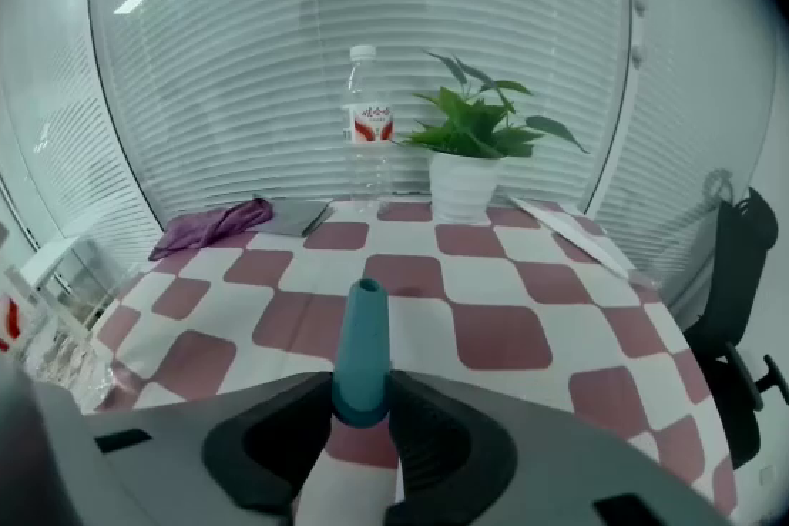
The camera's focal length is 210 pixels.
<question>Looking at the picture, what's the actual width of the teal tapered marker?</question>
<answer>0.028 m</answer>
<question>How far from the camera would you say the teal tapered marker is?</question>
<answer>0.117 m</answer>
